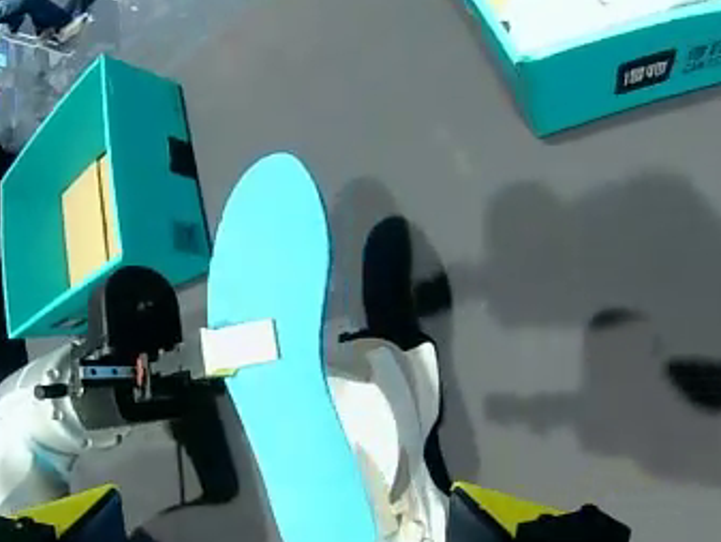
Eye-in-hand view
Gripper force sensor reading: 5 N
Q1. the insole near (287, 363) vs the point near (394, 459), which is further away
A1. the point near (394, 459)

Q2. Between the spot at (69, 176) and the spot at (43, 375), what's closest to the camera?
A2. the spot at (43, 375)

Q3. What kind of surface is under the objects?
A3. A plain grey surface

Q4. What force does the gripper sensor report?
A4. 5 N

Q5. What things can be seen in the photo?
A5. A blue insole-shaped piece with a white tag, two teal boxes, white and black robot parts, and yellow and black gripper tips are in view.

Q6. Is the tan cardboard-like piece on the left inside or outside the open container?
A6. Inside

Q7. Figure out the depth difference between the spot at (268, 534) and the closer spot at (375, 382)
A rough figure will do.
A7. 145 millimeters

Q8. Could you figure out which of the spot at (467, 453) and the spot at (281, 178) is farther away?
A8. the spot at (467, 453)

